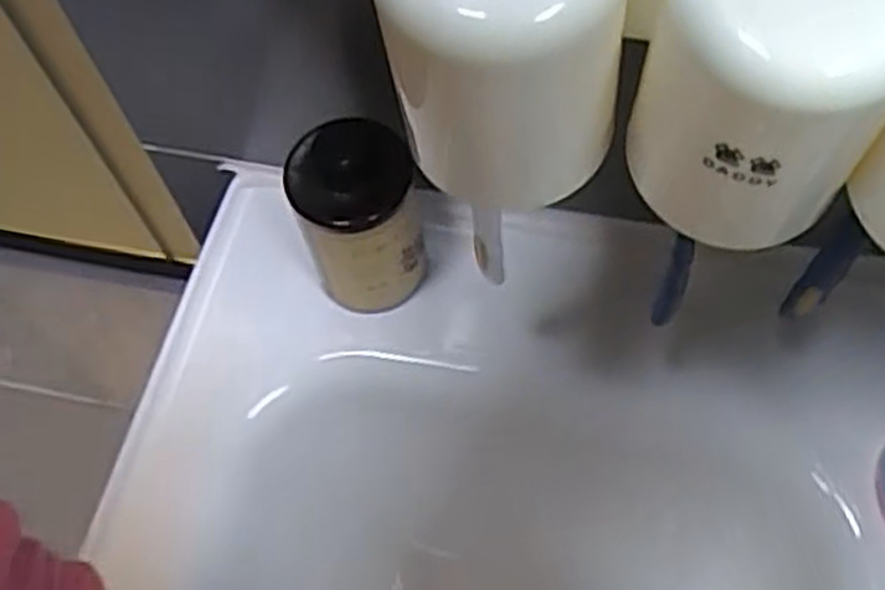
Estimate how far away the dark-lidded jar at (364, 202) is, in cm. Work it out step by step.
Edges: (326, 122), (400, 305)
Actual span ≈ 10.6 cm
Apparent span = √((400 - 326)² + (305 - 122)²) = 197 px
Focal length ≈ 940 px
Depth = focal length · actual span / apparent span = 940 · 10.6 / 197 = 50.6 cm
